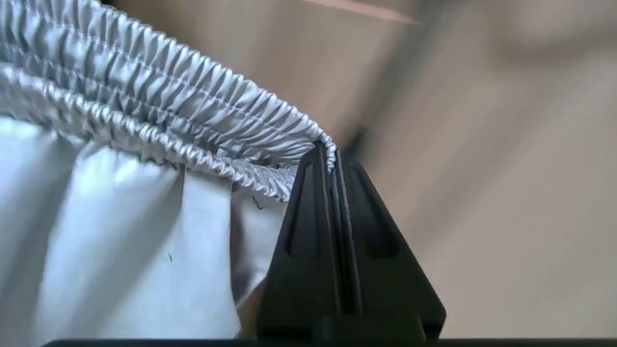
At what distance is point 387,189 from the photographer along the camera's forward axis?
47.5 cm

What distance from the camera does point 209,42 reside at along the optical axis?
43.8 centimetres
